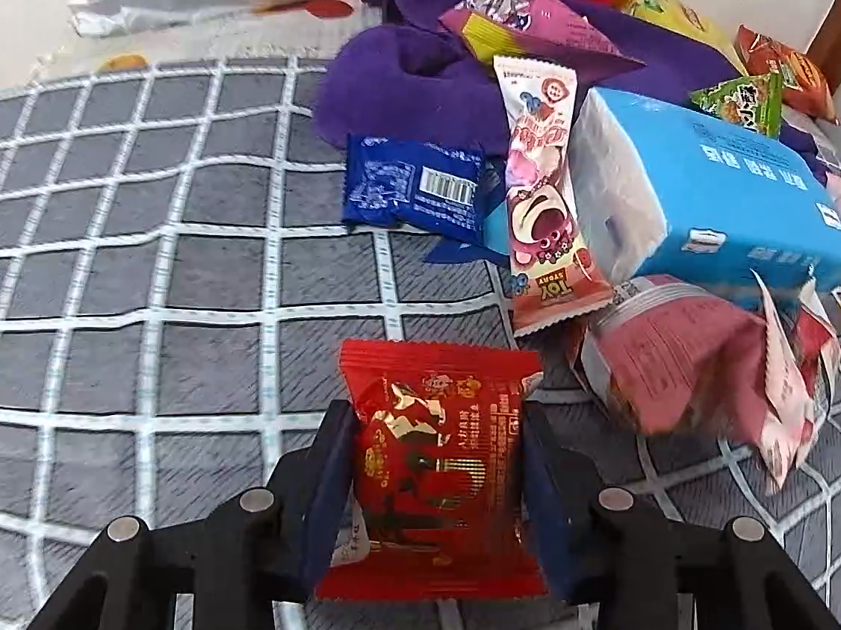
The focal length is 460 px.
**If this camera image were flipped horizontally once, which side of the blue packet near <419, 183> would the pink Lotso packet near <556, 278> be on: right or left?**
left

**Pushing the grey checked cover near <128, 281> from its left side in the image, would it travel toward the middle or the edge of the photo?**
the middle

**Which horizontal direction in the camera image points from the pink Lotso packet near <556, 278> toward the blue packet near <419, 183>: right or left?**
left

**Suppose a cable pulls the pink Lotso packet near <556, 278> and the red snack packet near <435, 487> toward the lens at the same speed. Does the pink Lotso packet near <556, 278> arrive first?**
no

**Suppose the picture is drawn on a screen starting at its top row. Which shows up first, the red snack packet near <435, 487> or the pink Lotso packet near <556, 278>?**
the pink Lotso packet

